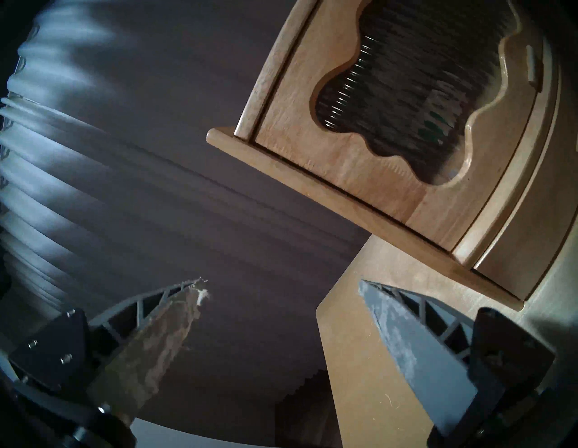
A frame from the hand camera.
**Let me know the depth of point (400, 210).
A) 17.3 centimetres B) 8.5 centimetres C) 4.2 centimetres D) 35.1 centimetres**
A)

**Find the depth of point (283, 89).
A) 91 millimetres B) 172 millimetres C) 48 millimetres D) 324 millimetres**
B)

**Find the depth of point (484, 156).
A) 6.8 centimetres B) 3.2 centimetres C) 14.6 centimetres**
C)

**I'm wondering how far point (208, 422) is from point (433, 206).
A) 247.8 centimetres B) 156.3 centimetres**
A)

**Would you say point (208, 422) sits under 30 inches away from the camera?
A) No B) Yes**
A)

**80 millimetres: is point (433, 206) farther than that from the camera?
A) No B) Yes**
B)

